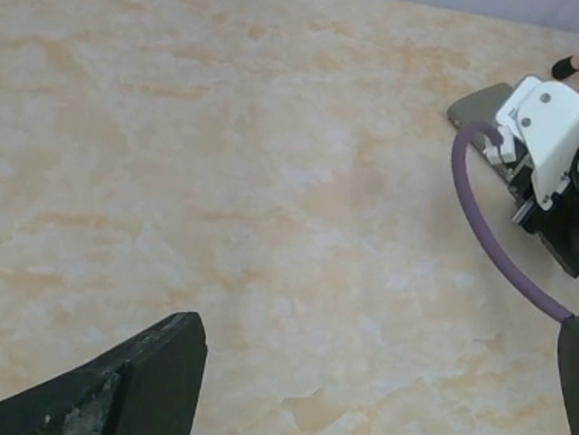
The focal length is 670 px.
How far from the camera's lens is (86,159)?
0.539m

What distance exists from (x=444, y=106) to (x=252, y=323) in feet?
0.960

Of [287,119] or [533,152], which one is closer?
[533,152]

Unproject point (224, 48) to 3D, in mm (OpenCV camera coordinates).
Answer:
(-57, -155, 631)

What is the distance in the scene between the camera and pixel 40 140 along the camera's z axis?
1.786 ft

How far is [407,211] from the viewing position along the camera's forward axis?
1.792ft

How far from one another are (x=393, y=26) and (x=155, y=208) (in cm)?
32.6

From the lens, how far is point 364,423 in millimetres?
436

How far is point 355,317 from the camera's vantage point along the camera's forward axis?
1.580ft

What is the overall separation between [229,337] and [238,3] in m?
0.358

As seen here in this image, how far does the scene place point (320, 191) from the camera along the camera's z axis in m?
0.547

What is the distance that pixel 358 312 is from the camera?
484 mm

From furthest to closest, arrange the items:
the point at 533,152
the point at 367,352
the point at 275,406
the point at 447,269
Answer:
the point at 447,269
the point at 367,352
the point at 275,406
the point at 533,152

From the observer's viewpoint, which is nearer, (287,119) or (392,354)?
(392,354)

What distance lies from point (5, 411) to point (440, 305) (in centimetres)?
43.1

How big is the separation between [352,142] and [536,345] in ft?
0.762

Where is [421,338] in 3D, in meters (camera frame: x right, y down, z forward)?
(0.098, 0.089, 0.477)

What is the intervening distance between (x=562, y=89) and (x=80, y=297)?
345mm

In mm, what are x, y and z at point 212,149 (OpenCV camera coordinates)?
(-60, -55, 558)

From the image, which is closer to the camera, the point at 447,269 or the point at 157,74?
the point at 447,269

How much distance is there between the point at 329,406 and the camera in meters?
0.440

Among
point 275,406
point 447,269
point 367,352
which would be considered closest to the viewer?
point 275,406

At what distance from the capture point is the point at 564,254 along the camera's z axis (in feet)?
1.478
